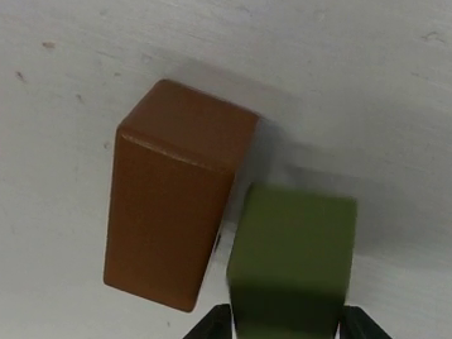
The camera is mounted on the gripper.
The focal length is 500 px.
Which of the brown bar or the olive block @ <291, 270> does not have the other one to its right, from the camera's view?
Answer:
the olive block
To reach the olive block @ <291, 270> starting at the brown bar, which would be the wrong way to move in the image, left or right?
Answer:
left
